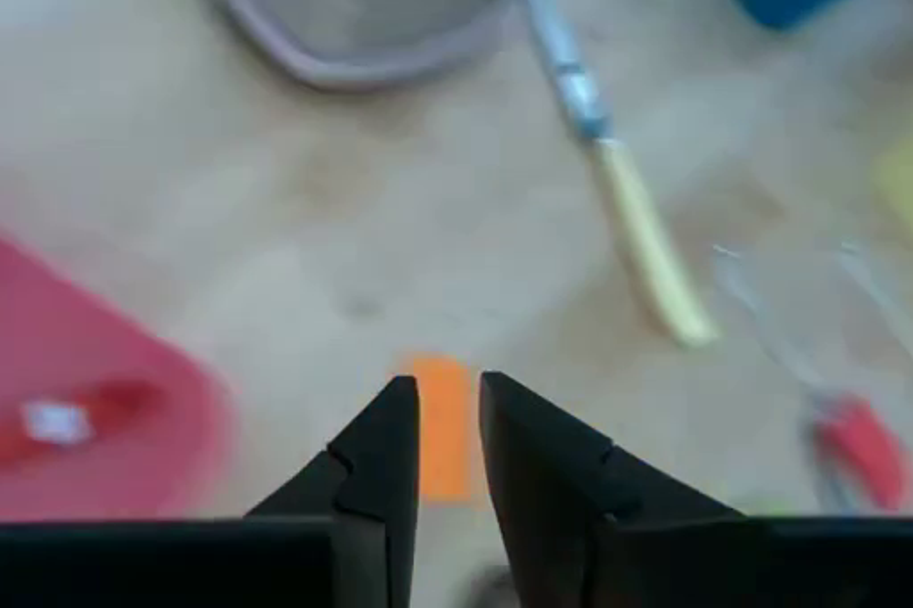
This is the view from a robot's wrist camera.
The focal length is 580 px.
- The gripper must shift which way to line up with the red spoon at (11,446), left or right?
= left
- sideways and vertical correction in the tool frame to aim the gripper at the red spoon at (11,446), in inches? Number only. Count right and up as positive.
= [-5.7, -2.6]
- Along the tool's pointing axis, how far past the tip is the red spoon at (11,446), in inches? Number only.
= 3.0
